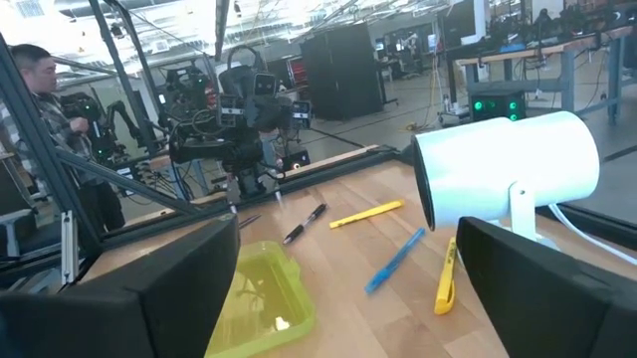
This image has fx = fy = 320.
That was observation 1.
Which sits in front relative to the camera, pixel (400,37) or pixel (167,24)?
pixel (167,24)

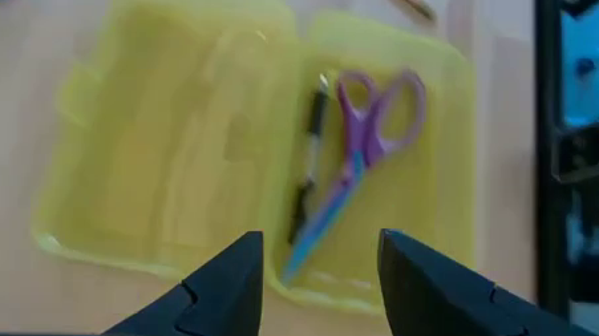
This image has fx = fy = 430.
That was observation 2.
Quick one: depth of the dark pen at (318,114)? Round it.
about 0.34 metres

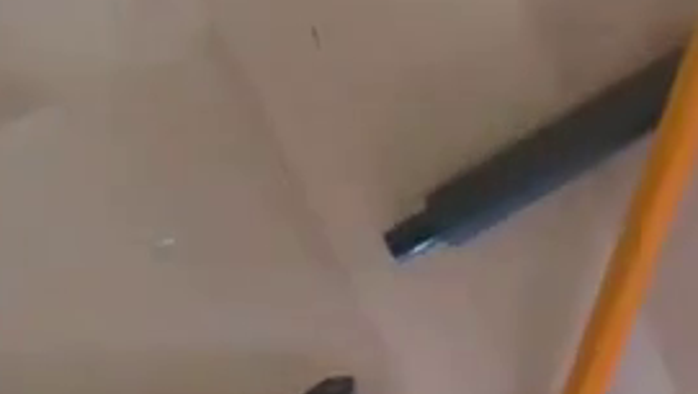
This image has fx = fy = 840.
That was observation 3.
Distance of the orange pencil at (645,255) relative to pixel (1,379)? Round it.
about 0.12 metres

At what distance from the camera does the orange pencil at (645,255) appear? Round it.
about 0.13 metres

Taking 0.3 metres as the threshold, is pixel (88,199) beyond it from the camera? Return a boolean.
false

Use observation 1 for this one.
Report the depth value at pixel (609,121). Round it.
about 3.05 metres

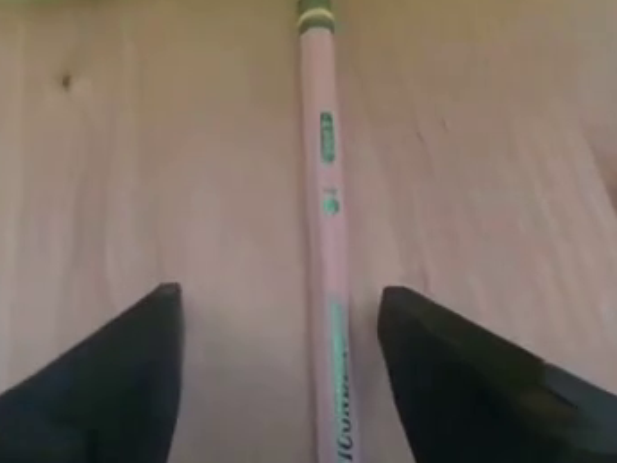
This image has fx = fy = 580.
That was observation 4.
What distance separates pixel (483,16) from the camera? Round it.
about 0.14 metres

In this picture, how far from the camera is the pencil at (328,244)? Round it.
about 0.11 metres

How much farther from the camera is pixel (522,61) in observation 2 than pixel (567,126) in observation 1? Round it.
0.13 metres

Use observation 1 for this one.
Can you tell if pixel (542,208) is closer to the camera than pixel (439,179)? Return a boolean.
false

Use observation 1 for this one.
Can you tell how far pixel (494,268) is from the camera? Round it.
about 0.09 metres

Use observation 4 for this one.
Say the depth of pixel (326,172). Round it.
about 0.12 metres

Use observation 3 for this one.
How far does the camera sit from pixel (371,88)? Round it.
about 0.14 metres

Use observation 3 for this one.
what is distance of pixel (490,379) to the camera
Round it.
about 0.15 metres

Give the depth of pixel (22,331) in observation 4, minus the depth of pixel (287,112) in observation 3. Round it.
-0.04 metres

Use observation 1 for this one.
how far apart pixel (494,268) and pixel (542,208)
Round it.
about 0.44 metres

